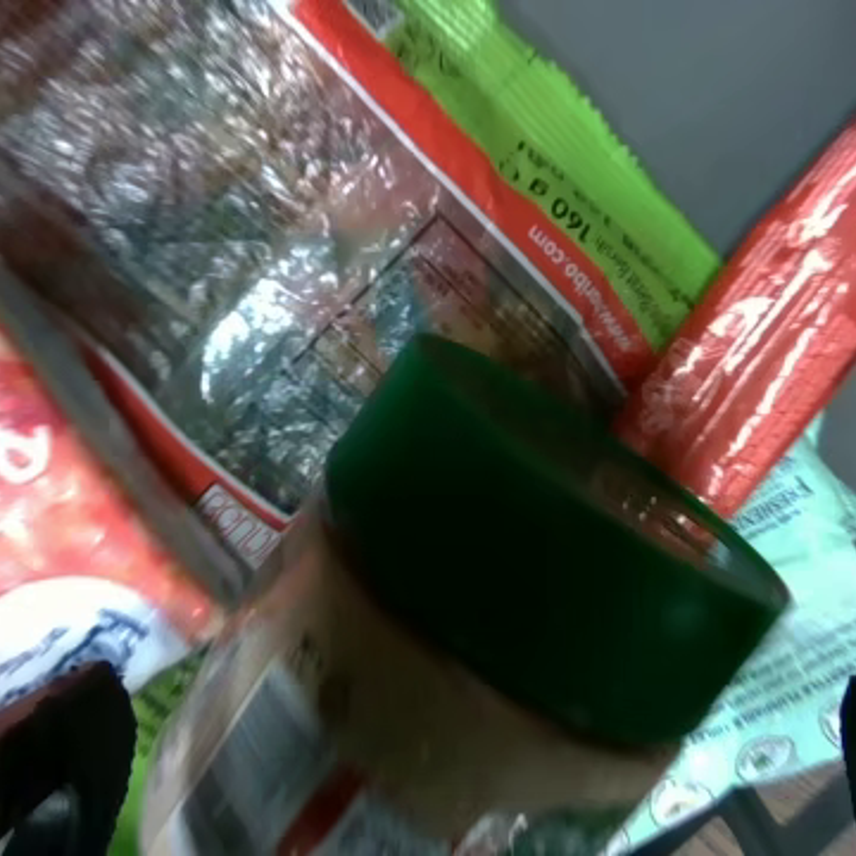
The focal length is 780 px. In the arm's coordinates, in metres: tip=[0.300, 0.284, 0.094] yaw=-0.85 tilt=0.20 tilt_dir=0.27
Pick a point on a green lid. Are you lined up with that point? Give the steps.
Green lid: pixel (540, 555)
Going straight down, the gripper lands at: (484, 702)
Offset right in the image ≈ 0.006 m
Offset up in the image ≈ 0.023 m
Image right, in the arm's axes = (cos(yaw), sin(yaw)) = (cos(-0.85), sin(-0.85)) = (0.660, -0.751)
Image up, in the arm's axes = (-sin(yaw), cos(yaw)) = (0.751, 0.660)
Move = offset right * image right + offset up * image up = 0.006 * (0.660, -0.751) + 0.023 * (0.751, 0.660) = (0.021, 0.011) m
Target = tip + move = (0.300, 0.284) + (0.021, 0.011) = (0.321, 0.295) m
Distance to move = sqrt(0.021^2 + 0.011^2) = 0.024 m
Lined up (within 0.02 m)? 0.024 >= 0.02, so no
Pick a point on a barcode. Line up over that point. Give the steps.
Barcode: pixel (269, 762)
Going straight down, the gripper lands at: (484, 702)
Offset right in the image ≈ -0.025 m
Offset up in the image ≈ -0.004 m
Image right, in the arm's axes = (cos(yaw), sin(yaw)) = (cos(-0.85), sin(-0.85)) = (0.660, -0.751)
Image up, in the arm's axes = (-sin(yaw), cos(yaw)) = (0.751, 0.660)
Move = offset right * image right + offset up * image up = -0.025 * (0.660, -0.751) + (-0.004) * (0.751, 0.660) = (-0.020, 0.016) m
Target = tip + move = (0.300, 0.284) + (-0.020, 0.016) = (0.280, 0.300) m
Distance to move = sqrt((-0.020)^2 + 0.016^2) = 0.026 m
Already lined up (within 0.02 m)? 0.026 >= 0.02, so no
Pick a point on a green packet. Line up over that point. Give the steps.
Green packet: pixel (502, 91)
Going straight down, the gripper lands at: (484, 702)
Offset right in the image ≈ 0.008 m
Offset up in the image ≈ 0.079 m
Image right, in the arm's axes = (cos(yaw), sin(yaw)) = (cos(-0.85), sin(-0.85)) = (0.660, -0.751)
Image up, in the arm's axes = (-sin(yaw), cos(yaw)) = (0.751, 0.660)
Move = offset right * image right + offset up * image up = 0.008 * (0.660, -0.751) + 0.079 * (0.751, 0.660) = (0.065, 0.046) m
Target = tip + move = (0.300, 0.284) + (0.065, 0.046) = (0.365, 0.330) m
Distance to move = sqrt(0.065^2 + 0.046^2) = 0.080 m
Already lined up (within 0.02 m)? 0.080 >= 0.02, so no
